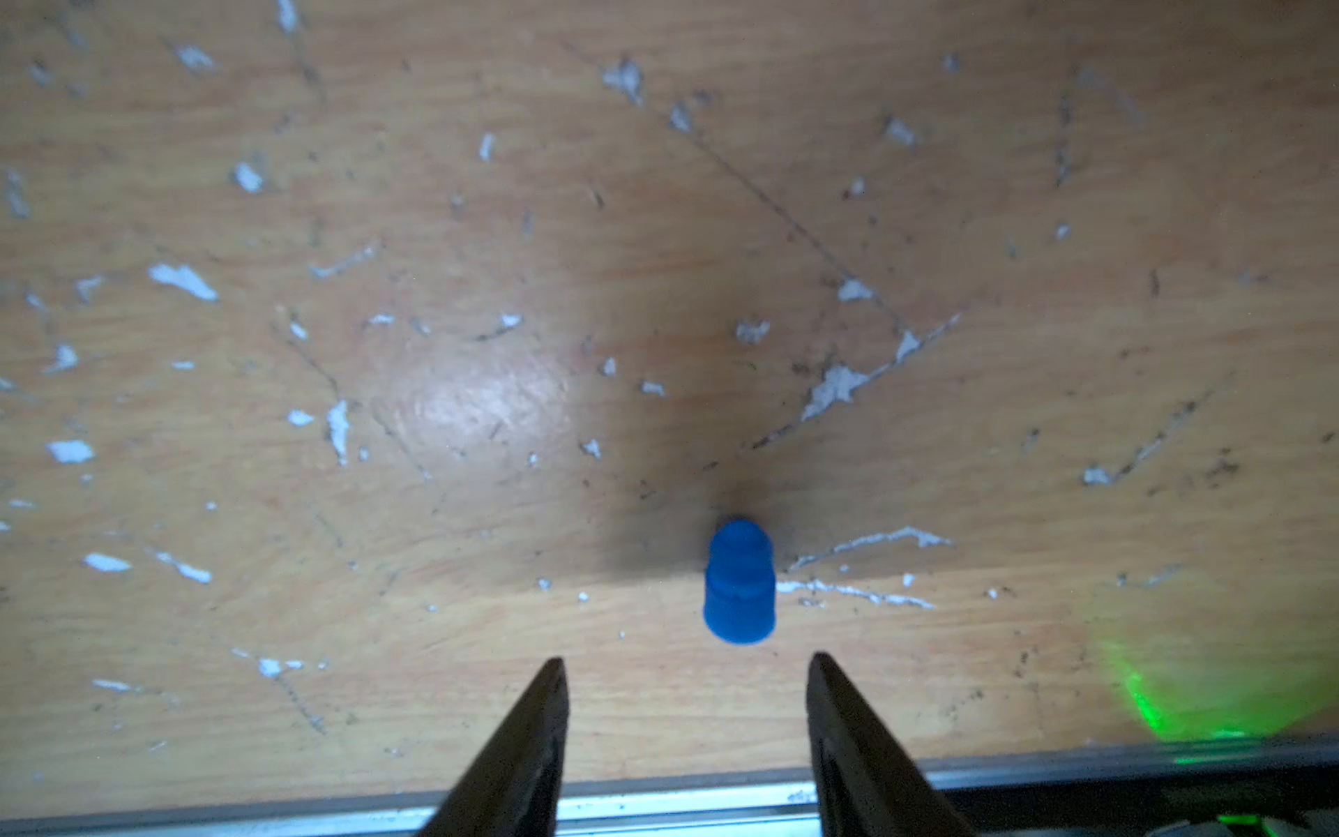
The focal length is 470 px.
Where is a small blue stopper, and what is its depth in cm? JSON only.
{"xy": [741, 573], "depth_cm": 9.4}
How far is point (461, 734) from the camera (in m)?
0.13
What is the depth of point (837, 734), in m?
0.08
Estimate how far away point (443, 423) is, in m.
0.09
